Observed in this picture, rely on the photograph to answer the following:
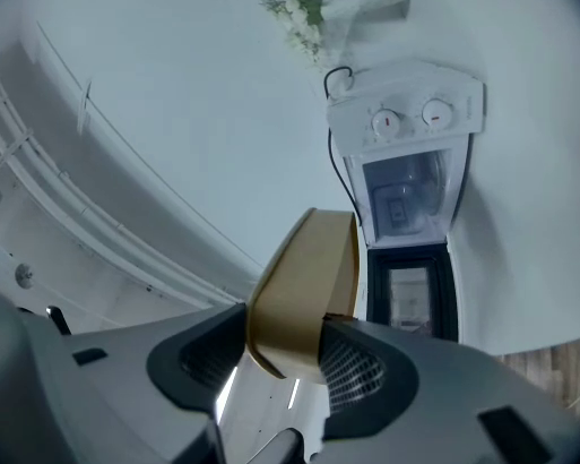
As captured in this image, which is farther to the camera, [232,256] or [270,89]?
[232,256]

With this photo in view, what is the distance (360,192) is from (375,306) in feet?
0.998

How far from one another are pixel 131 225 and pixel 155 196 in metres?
0.929

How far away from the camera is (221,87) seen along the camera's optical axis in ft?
1.705

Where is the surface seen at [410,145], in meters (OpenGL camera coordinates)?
(0.229, 0.159, -0.263)

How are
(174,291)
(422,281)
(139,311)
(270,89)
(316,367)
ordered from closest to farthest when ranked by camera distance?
1. (316,367)
2. (422,281)
3. (270,89)
4. (174,291)
5. (139,311)

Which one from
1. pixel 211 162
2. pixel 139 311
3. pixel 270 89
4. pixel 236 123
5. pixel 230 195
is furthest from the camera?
pixel 139 311

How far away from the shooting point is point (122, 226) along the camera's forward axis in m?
1.264

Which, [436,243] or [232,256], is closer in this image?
[436,243]

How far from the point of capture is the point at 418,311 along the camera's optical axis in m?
0.357

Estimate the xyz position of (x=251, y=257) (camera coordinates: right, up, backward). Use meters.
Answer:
(-0.438, -0.294, -1.910)

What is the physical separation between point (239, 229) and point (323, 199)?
32.64 inches

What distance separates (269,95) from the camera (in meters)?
0.528

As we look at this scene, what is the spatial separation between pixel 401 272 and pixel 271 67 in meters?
0.773

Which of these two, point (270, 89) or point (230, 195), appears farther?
point (230, 195)

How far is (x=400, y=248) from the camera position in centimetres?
46.8

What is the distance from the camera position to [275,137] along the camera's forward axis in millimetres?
676

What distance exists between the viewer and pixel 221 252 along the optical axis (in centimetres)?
207.0

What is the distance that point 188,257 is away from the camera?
7.677 ft

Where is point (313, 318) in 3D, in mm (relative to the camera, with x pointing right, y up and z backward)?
(13, -46, -86)

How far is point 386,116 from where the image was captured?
0.717ft

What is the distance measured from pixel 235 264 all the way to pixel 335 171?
6.417 ft

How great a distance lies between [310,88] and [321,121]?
0.129 m
